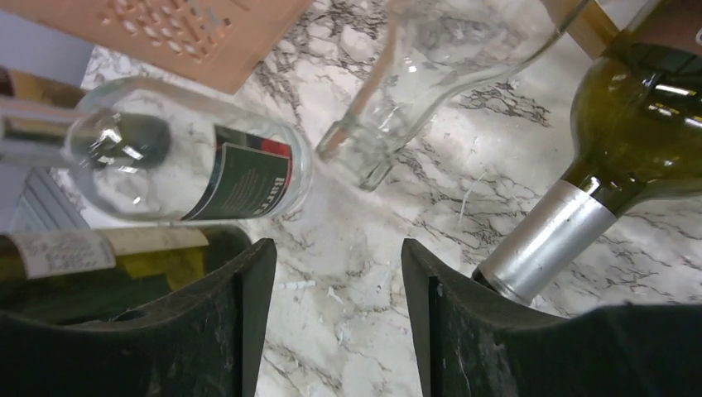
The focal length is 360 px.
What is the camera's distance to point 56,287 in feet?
0.672

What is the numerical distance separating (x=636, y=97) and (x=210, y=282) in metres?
0.168

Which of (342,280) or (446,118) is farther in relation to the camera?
(342,280)

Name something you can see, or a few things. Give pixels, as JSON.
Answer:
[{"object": "standing clear bottle", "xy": [191, 165]}]

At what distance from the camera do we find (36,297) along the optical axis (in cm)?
19.6

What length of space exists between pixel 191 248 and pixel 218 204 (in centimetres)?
7.5

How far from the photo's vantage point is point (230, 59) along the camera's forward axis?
32.9 cm

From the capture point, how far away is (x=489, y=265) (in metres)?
0.169

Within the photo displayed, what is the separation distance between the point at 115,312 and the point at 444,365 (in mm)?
236

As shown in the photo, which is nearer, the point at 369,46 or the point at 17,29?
the point at 369,46

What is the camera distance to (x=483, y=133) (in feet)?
0.842

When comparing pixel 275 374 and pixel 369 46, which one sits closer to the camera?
pixel 369 46

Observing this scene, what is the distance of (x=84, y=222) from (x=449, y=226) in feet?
1.646

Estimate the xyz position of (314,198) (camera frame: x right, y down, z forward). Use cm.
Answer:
(-3.5, -0.2, 32.1)

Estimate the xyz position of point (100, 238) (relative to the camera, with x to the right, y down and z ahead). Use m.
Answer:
(-0.170, 0.026, 0.240)

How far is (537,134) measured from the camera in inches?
9.48

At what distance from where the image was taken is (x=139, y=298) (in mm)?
247

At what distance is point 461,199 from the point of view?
262 millimetres
